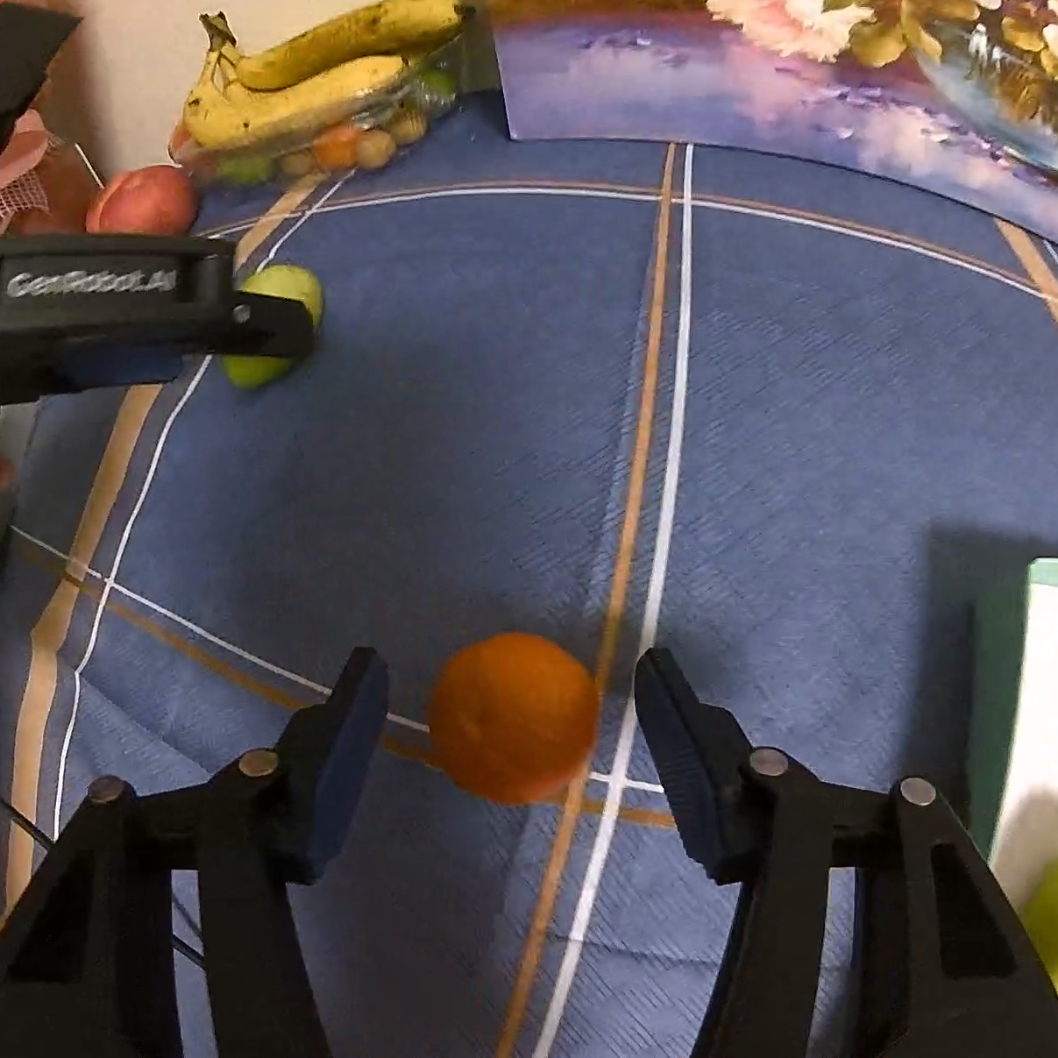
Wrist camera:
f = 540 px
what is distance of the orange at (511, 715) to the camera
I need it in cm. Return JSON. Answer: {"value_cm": 10.1}
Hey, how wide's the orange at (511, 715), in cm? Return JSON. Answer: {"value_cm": 3.5}
